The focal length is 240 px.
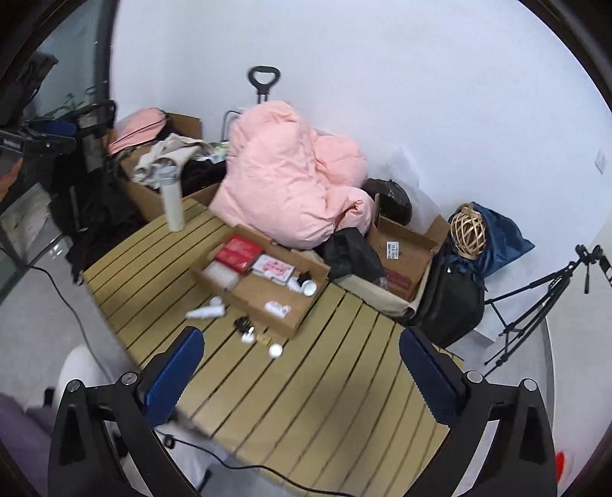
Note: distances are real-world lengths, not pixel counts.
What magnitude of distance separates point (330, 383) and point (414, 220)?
0.677m

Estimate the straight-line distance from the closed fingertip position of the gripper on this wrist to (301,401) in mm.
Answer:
421

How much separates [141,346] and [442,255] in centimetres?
98.2

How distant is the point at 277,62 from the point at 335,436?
4.535 feet

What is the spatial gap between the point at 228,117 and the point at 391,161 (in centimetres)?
91.2

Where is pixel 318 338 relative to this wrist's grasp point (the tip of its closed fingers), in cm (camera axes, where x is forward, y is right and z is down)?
(43.6, 3.8, 16.0)

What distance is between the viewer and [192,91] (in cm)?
109.4

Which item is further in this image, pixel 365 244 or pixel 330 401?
pixel 365 244

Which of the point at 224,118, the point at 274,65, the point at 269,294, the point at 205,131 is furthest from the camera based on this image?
the point at 205,131

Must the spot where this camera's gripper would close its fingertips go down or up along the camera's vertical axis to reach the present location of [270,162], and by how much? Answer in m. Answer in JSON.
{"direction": "up", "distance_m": 0.328}

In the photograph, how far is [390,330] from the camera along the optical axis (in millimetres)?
613

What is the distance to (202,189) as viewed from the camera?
2.946ft

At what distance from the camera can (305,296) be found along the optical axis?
2.093 ft

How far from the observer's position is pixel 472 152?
2.215ft

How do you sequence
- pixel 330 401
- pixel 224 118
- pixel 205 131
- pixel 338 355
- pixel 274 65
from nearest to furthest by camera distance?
pixel 330 401
pixel 338 355
pixel 274 65
pixel 224 118
pixel 205 131

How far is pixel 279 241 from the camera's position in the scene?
68.7 centimetres

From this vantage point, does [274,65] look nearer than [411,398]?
No

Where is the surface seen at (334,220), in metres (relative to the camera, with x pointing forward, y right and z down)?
(0.695, 0.097, -0.118)

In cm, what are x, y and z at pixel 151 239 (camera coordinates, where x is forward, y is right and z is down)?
(67.2, -50.7, -6.9)

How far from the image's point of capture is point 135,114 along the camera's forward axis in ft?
3.491

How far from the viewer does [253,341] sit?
52.5 cm

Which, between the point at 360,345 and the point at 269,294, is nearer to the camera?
the point at 360,345

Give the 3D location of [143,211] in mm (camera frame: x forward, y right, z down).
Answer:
(942, -779, -234)

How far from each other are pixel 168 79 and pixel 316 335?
1.862 m

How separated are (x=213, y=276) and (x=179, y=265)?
141mm

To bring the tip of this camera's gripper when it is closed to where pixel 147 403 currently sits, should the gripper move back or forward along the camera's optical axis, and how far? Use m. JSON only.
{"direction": "back", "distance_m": 0.073}

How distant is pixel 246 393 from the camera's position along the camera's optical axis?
0.440 meters
